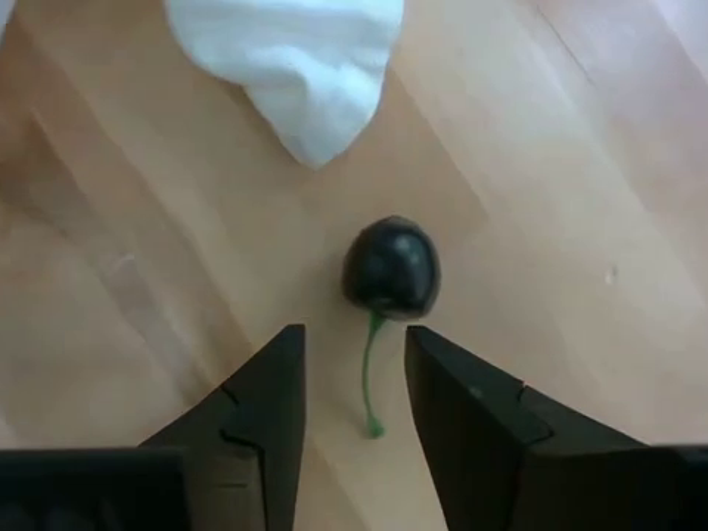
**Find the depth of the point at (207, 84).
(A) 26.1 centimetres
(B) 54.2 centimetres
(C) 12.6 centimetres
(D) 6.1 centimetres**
C

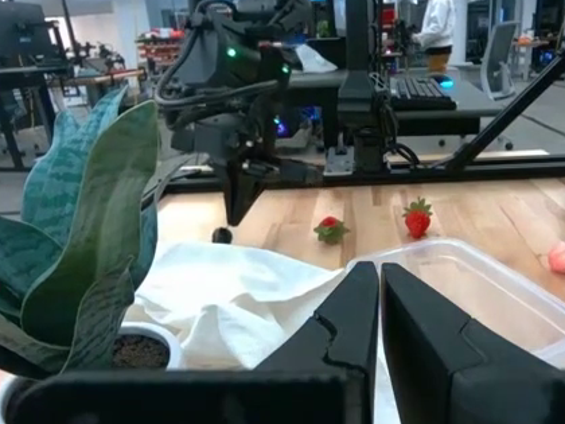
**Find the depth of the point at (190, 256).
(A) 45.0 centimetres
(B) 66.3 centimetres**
A

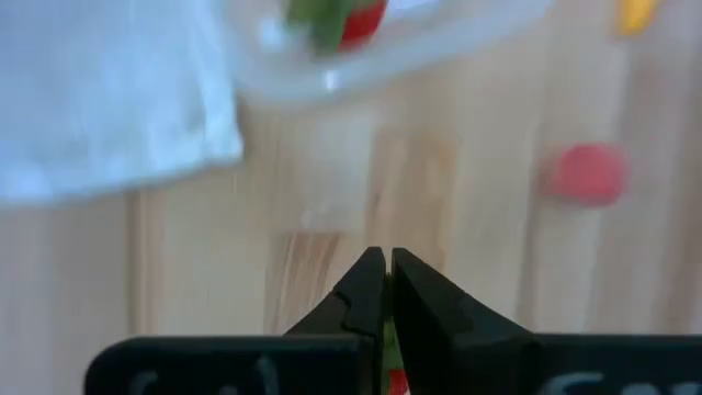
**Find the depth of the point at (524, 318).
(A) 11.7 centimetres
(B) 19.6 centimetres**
B

